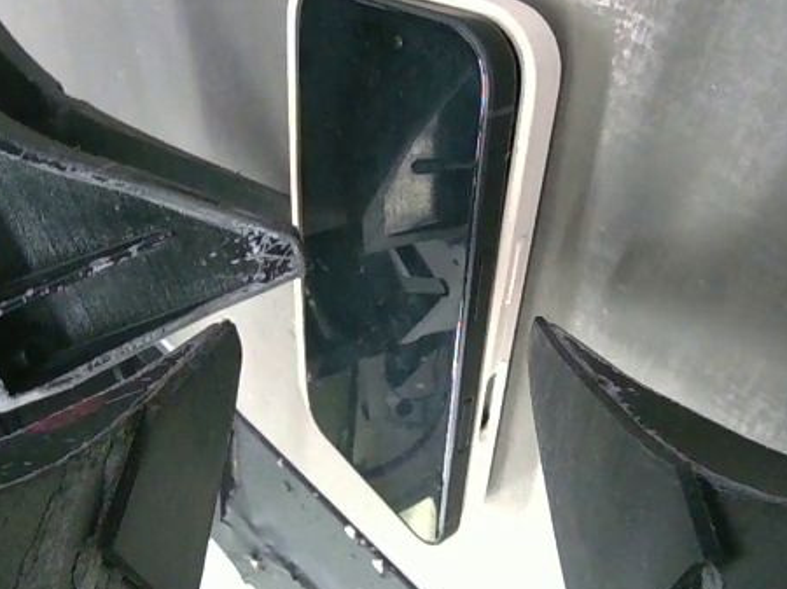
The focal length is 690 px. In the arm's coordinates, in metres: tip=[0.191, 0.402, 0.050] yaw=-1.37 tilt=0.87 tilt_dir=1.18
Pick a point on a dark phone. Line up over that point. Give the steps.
Dark phone: pixel (408, 84)
Spot straight below the gripper: (440, 306)
Offset right in the picture ≈ -0.011 m
Offset up in the picture ≈ 0.050 m
Picture right, in the arm's axes = (cos(yaw), sin(yaw)) = (cos(-1.37), sin(-1.37)) = (0.199, -0.980)
Picture up, in the arm's axes = (-sin(yaw), cos(yaw)) = (0.980, 0.199)
Move = offset right * picture right + offset up * picture up = -0.011 * (0.199, -0.980) + 0.050 * (0.980, 0.199) = (0.047, 0.021) m
New position = tip + move = (0.191, 0.402) + (0.047, 0.021) = (0.238, 0.423) m
Distance to move = sqrt(0.047^2 + 0.021^2) = 0.051 m
Lined up already (within 0.02 m)? 0.051 >= 0.02, so no
